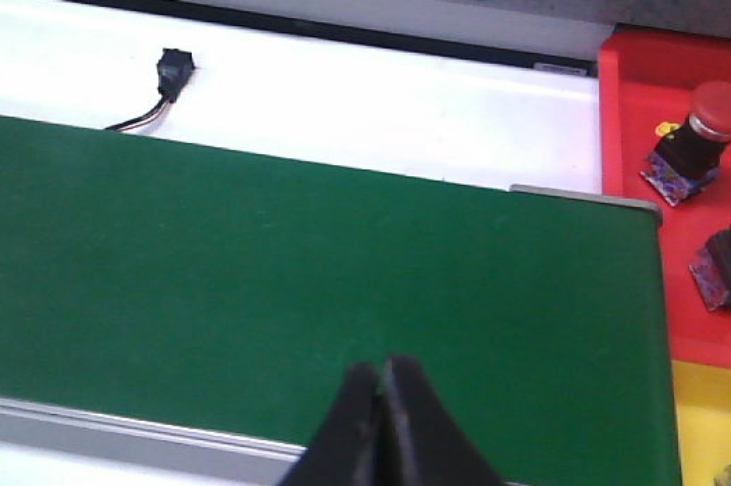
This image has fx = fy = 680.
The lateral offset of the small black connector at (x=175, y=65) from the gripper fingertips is 0.147 meters to the left.
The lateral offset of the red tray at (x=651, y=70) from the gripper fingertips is 0.189 meters to the right.
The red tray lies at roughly 0.490 meters from the camera.
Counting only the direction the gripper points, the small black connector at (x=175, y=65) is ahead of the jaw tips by 0.392 meters.
